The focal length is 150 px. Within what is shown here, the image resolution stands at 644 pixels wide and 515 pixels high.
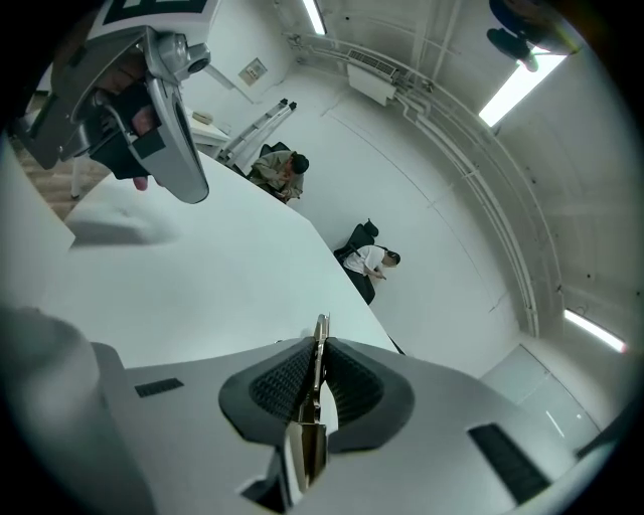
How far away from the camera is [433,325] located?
227.6 centimetres

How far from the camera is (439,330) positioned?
7.401 feet

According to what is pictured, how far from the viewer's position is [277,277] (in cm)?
25.1

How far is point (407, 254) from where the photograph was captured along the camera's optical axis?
2.227 m

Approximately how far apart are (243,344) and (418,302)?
2829 millimetres

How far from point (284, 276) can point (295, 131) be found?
3171 mm

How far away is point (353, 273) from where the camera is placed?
1921 millimetres

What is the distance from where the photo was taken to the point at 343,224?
2.393m

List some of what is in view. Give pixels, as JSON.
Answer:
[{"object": "metal strip", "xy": [320, 354]}]

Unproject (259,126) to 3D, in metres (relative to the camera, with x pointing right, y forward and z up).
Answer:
(-1.212, 2.228, 2.627)

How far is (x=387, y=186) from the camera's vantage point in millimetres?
2111

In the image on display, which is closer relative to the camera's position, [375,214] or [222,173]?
[222,173]

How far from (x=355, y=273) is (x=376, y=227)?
87.5 centimetres

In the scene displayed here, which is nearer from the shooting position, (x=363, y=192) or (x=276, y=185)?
(x=276, y=185)

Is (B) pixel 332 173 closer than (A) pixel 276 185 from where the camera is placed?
No

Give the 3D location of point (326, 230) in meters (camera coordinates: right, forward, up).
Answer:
(0.077, 2.480, 0.516)

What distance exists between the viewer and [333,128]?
82.96 inches

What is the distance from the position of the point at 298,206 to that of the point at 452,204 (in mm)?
2559
